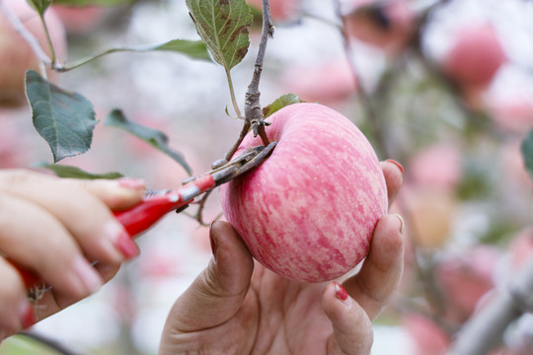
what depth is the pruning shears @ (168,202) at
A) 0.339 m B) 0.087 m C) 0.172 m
A)
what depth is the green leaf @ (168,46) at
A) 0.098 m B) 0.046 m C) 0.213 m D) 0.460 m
D)
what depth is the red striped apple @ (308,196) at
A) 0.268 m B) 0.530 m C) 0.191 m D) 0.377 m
D)
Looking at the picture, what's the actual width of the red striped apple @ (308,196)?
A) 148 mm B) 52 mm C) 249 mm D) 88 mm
D)
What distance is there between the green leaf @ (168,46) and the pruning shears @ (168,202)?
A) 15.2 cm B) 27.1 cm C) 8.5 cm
A)
